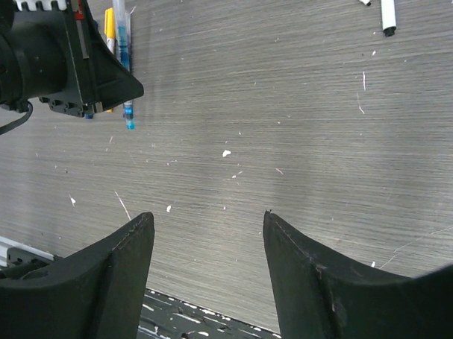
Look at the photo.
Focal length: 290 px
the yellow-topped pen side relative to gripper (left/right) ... Left.
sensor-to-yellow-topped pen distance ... 40.0 centimetres.
